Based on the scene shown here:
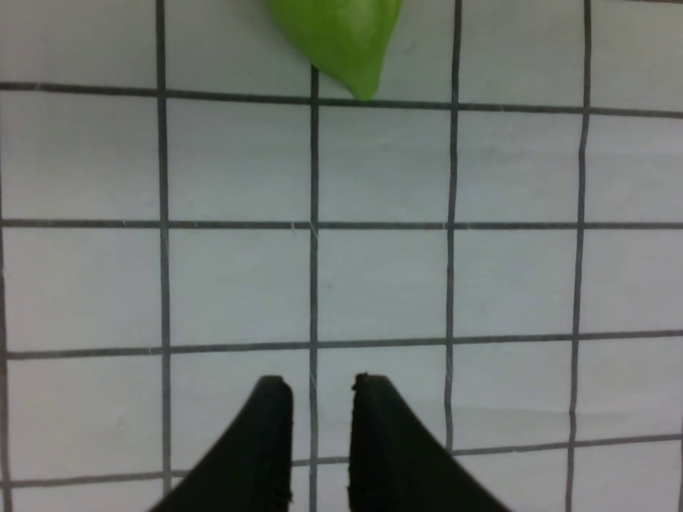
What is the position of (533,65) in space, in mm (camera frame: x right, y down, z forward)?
(66, -66, 227)

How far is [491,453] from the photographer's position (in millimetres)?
237

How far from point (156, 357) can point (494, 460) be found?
127 millimetres

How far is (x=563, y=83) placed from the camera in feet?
0.757

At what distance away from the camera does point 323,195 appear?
0.213 meters

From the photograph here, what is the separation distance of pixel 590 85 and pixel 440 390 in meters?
0.121

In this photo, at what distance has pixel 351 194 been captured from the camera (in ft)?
0.705

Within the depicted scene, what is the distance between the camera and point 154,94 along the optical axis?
196 millimetres

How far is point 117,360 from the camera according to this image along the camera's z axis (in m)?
0.200

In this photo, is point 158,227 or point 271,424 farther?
point 158,227

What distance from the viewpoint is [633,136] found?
0.240m

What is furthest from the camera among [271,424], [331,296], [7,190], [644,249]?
[644,249]

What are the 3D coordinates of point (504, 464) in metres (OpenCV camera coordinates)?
(0.059, 0.076, 0.238)

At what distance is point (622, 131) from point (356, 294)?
11.4 cm

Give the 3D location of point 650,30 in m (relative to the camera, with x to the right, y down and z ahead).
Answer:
(0.110, -0.081, 0.238)

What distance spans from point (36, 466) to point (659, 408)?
0.223 m

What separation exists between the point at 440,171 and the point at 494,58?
4.3cm

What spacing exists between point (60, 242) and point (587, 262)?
18.1 centimetres

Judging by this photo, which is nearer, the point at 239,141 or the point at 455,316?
the point at 239,141

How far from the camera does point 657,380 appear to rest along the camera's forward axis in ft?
0.822

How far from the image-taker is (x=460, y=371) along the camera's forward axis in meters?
0.231

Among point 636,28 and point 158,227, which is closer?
point 158,227

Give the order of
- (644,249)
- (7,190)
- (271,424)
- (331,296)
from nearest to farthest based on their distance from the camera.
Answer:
1. (271,424)
2. (7,190)
3. (331,296)
4. (644,249)
